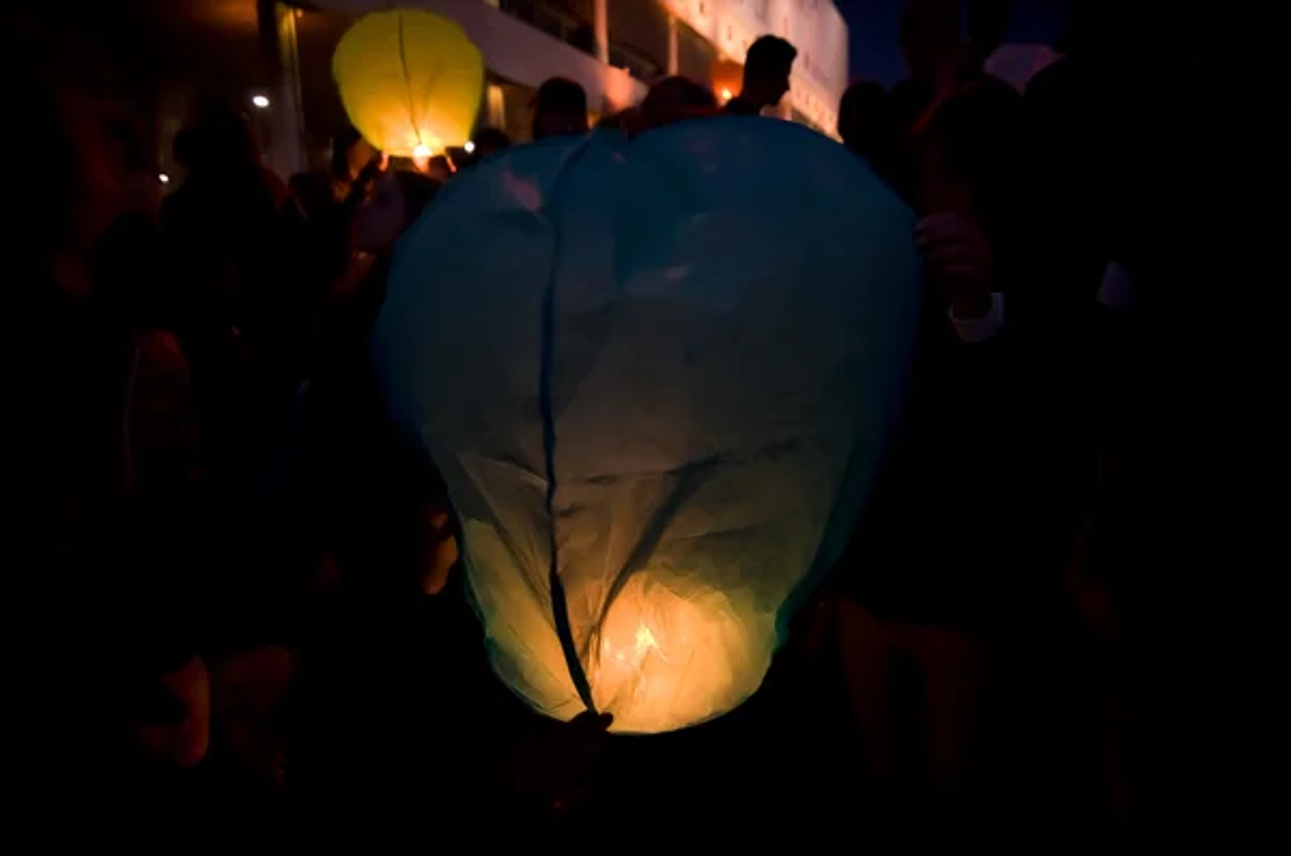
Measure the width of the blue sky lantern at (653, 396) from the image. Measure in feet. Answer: About 2.4ft, judging by the image.
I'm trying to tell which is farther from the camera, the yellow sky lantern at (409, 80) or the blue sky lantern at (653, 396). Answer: The more distant is the yellow sky lantern.
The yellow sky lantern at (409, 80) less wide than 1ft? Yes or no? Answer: No
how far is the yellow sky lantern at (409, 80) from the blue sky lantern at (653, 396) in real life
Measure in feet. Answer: About 13.0ft, straight-line.
